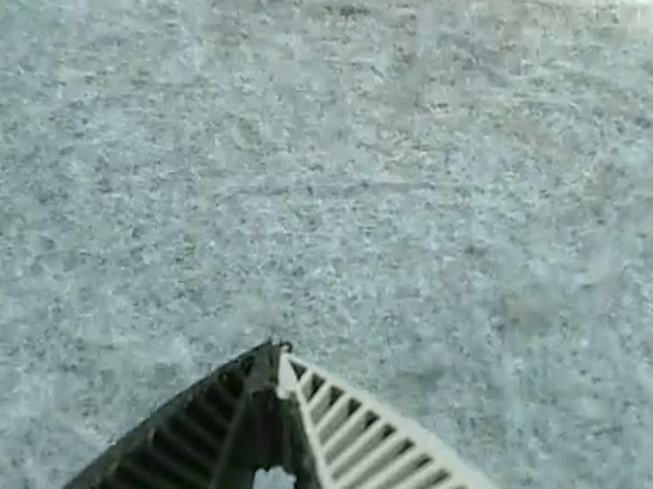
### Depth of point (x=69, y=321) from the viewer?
Approximately 6.1 inches.

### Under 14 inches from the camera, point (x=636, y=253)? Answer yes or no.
Yes

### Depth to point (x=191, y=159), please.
About 6.7 inches.

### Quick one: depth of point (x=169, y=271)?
Maybe 6.4 inches.

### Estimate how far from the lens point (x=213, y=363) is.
6.2 inches from the camera.

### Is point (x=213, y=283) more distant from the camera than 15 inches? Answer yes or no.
No

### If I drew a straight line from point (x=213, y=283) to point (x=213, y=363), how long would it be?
It's about 0.7 inches.

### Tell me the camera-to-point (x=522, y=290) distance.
6.7 inches.

